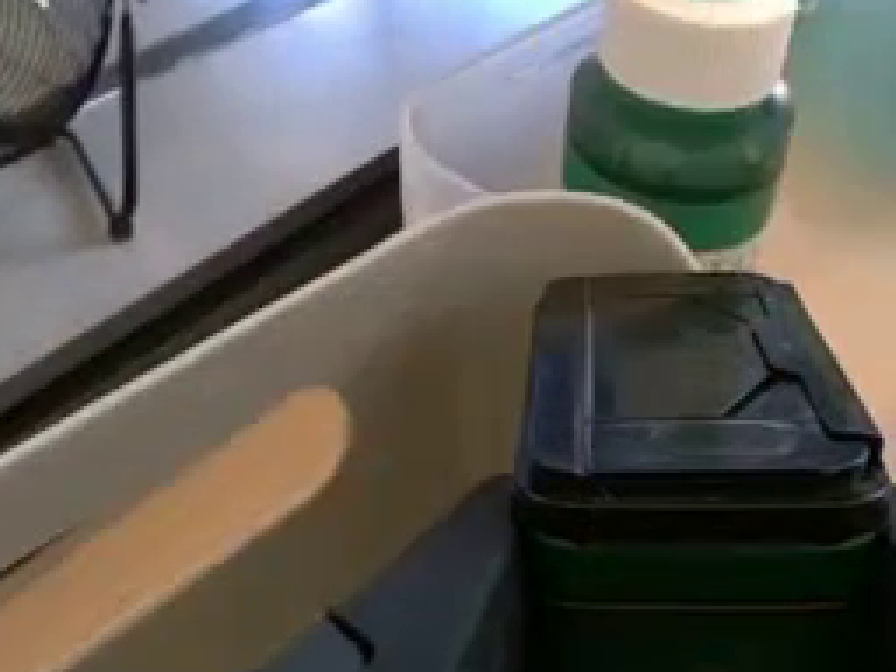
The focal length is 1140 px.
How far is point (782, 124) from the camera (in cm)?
16.4
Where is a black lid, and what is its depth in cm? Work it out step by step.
Location: (694, 428)
Edges: (526, 406), (859, 406)
Apparent size = 859 - 526 = 333 px
Actual size ≈ 2.8 cm
Distance = focal length × actual size / apparent size = 1140 × 2.8 / 333 = 9.6 cm
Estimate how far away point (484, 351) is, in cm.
15.5
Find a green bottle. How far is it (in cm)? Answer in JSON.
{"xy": [680, 110], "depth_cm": 15.3}
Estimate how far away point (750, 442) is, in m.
0.090
